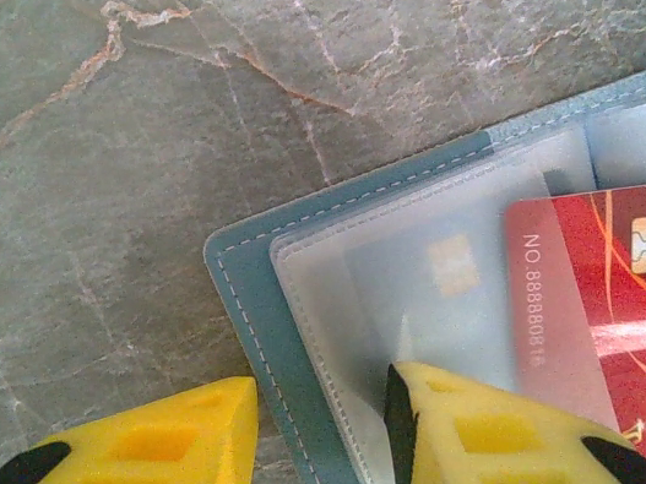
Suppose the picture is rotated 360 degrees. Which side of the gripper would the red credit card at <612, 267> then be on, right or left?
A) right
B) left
A

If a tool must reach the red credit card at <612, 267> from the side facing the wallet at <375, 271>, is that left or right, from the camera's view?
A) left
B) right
A

